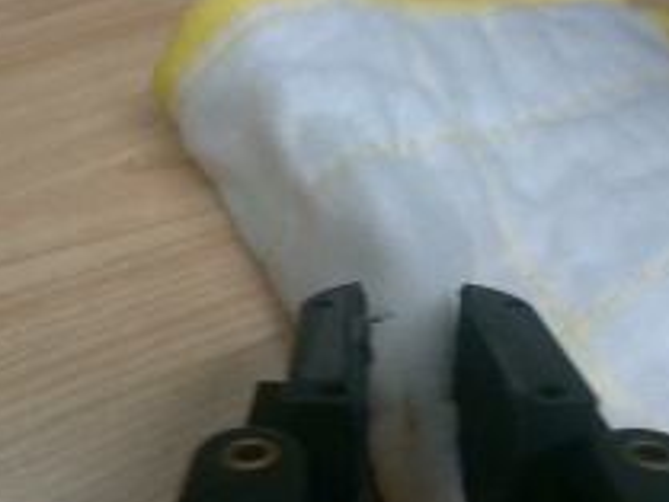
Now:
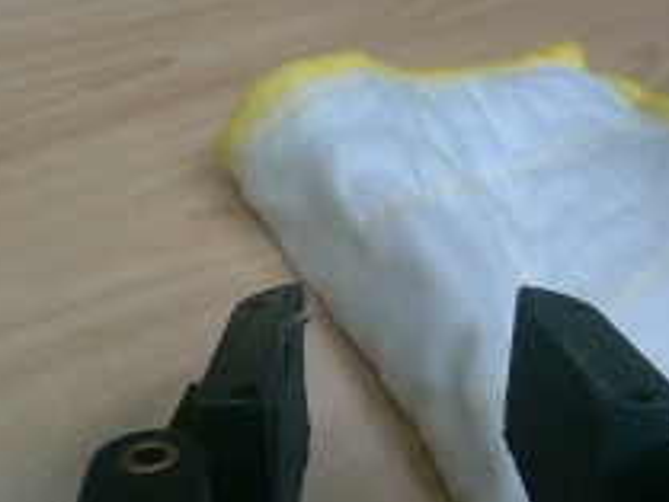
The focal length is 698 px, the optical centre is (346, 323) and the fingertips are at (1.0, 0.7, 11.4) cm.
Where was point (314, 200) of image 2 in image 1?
[256, 148]
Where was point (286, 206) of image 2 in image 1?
[226, 155]
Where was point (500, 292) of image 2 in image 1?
[478, 271]
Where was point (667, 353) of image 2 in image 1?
out of view
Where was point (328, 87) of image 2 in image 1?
[285, 8]
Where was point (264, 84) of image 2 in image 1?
[205, 4]
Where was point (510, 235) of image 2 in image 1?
[505, 198]
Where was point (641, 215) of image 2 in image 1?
out of view
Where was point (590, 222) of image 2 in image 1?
[610, 184]
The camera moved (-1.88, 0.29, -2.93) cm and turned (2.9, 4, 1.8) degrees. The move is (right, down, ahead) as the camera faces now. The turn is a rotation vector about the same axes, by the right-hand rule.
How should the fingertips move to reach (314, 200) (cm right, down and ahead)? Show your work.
Same point in image 1: (256, 148)
Lens distortion: small
Without the rotation = (256, 148) rotated by (-2.9, -4, -1.8) degrees = (202, 187)
Shift in x = 202 - 314 = -112 px
Pixels from centre = 202 - 346 = -144 px
Depth = (focal length * move right - pixels from centre * move ahead) / shift = (698 * (-1.88) - (-144) * (-2.93)) / (-112) = (-1312.24 - 421.92) / (-112) = -1734.16 / (-112) = 15.5 cm
Right of the camera = (x - centre x) * depth / focal length = (314 - 346) * 15.5 / 698 = -0.7 cm
Down from the camera = (y - centre y) * depth / focal length = (200 - 323) * 15.5 / 698 = -2.7 cm
From the fingertips = (right, down, depth) - fingertips = (-0.7, -2.7, 15.5) - (1.0, 0.7, 11.4) = (-1.7, -3.4, 4.1) cm
Between the fingers? no
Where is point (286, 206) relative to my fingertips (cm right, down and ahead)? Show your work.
Same point in image 1: (226, 155)
Lens distortion: small
Without the rotation = (226, 155) rotated by (-2.9, -4, -1.8) degrees = (172, 194)
Shift in x = 172 - 286 = -114 px
Pixels from centre = 172 - 346 = -174 px
Depth = (focal length * move right - pixels from centre * move ahead) / shift = (698 * (-1.88) - (-174) * (-2.93)) / (-114) = (-1312.24 - 509.82) / (-114) = -1822.06 / (-114) = 16.0 cm
Right of the camera = (x - centre x) * depth / focal length = (286 - 346) * 16.0 / 698 = -1.4 cm
Down from the camera = (y - centre y) * depth / focal length = (206 - 323) * 16.0 / 698 = -2.7 cm
From the fingertips = (right, down, depth) - fingertips = (-1.4, -2.7, 16.0) - (1.0, 0.7, 11.4) = (-2.4, -3.4, 4.6) cm
Between the fingers? no
